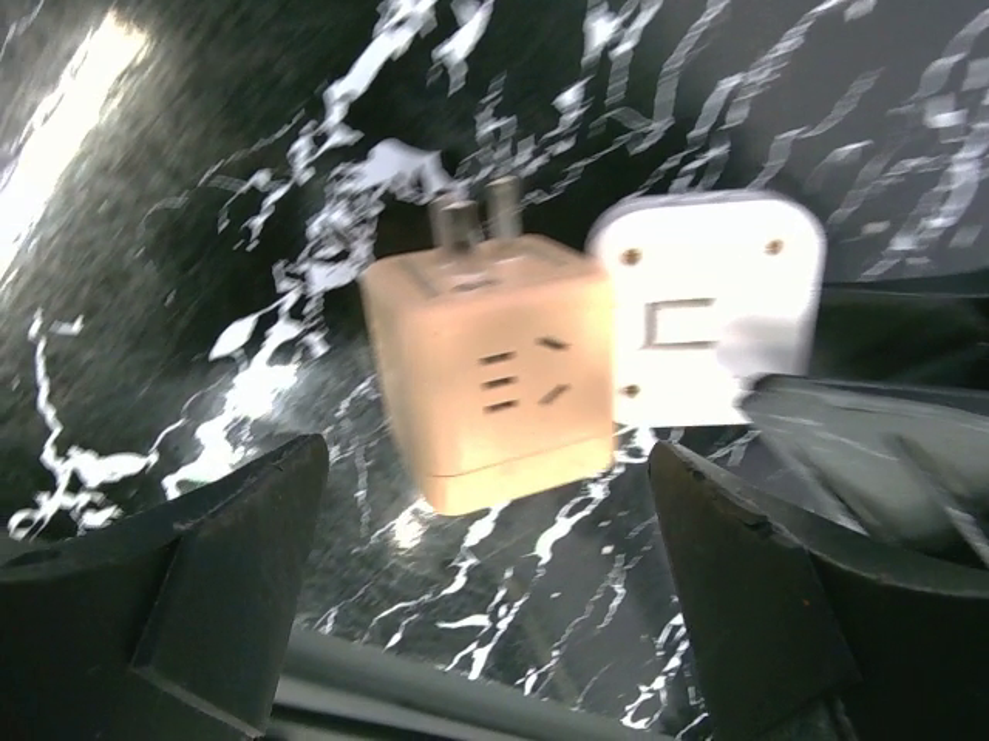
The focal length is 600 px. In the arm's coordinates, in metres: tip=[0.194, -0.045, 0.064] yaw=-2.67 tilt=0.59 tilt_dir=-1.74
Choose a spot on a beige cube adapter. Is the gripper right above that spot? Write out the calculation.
Beige cube adapter: pixel (489, 331)
Spot straight below the gripper: (489, 454)
Error right in the image ≈ -0.001 m
Error up in the image ≈ 0.032 m
Image right, in the arm's axes = (cos(yaw), sin(yaw)) = (cos(-2.67), sin(-2.67)) = (-0.891, -0.454)
Image up, in the arm's axes = (-sin(yaw), cos(yaw)) = (0.454, -0.891)
Move = error right × image right + error up × image up = -0.001 × (-0.891, -0.454) + 0.032 × (0.454, -0.891) = (0.015, -0.028) m
Target = tip + move = (0.194, -0.045) + (0.015, -0.028) = (0.209, -0.073) m
Distance to move = √(0.015² + (-0.028)²) = 0.032 m
Lined up (within 0.02 m)? 0.032 ≥ 0.02, so no
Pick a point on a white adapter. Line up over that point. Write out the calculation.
White adapter: pixel (716, 270)
Spot straight below the gripper: (489, 454)
Error right in the image ≈ 0.062 m
Error up in the image ≈ 0.041 m
Image right, in the arm's axes = (cos(yaw), sin(yaw)) = (cos(-2.67), sin(-2.67)) = (-0.891, -0.454)
Image up, in the arm's axes = (-sin(yaw), cos(yaw)) = (0.454, -0.891)
Move = error right × image right + error up × image up = 0.062 × (-0.891, -0.454) + 0.041 × (0.454, -0.891) = (-0.037, -0.065) m
Target = tip + move = (0.194, -0.045) + (-0.037, -0.065) = (0.157, -0.110) m
Distance to move = √((-0.037)² + (-0.065)²) = 0.075 m
Lined up before moving (within 0.02 m)? 0.075 ≥ 0.02, so no
